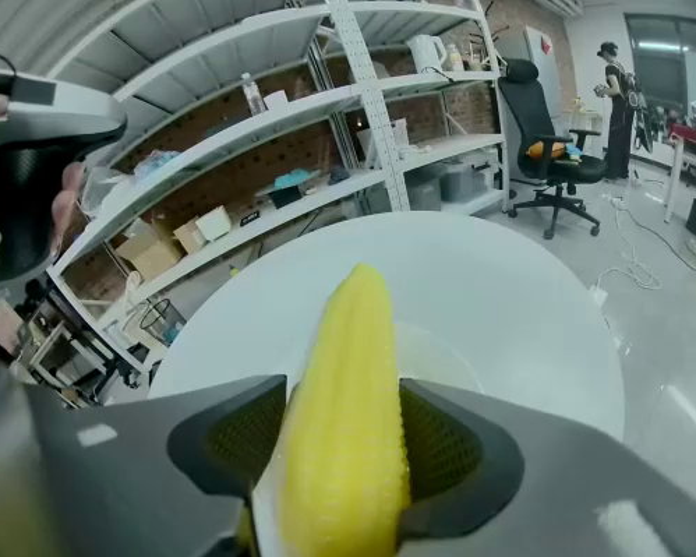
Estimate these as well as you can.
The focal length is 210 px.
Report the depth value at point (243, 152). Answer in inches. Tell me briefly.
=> Close to 47.5 in.
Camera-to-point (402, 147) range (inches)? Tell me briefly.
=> Approximately 40.4 in.
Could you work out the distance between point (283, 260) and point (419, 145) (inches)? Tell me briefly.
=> Roughly 59.9 in.
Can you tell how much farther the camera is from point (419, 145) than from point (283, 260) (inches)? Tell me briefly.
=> Around 39.3 in deeper.
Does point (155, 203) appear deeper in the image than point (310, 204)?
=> yes
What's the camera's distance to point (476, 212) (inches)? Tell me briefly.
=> 58.4 in or so.
